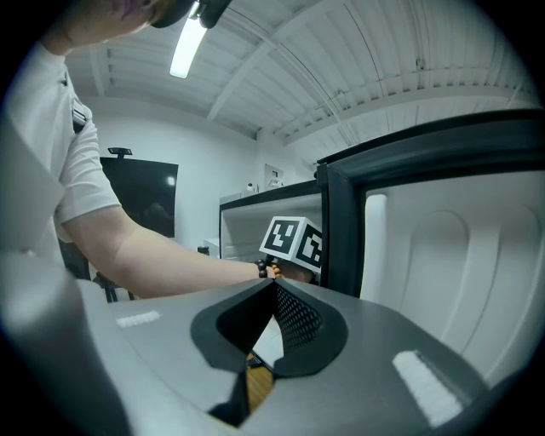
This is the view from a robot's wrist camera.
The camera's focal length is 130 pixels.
Pixel (x=291, y=240) sits 180 mm from the camera.
The distance between the lens and pixel (x=372, y=199) is 69 mm.
Comparing pixel (x=315, y=134) and pixel (x=192, y=142), the more distant object is pixel (x=315, y=134).
